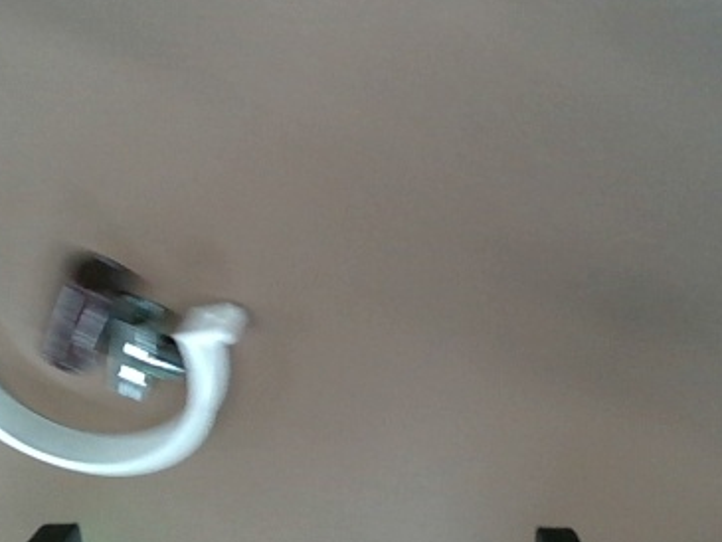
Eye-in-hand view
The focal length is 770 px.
| the point at (x=450, y=408) vs the point at (x=477, y=180) nearer camera | the point at (x=477, y=180) |
| the point at (x=416, y=270) / the point at (x=477, y=180) distance | 6 centimetres |
| range to the point at (x=323, y=86) | 33 centimetres |
| farther from lens, the point at (x=485, y=459) or the point at (x=416, y=270) | the point at (x=485, y=459) |
| camera-to-point at (x=165, y=297) distance | 40 centimetres |
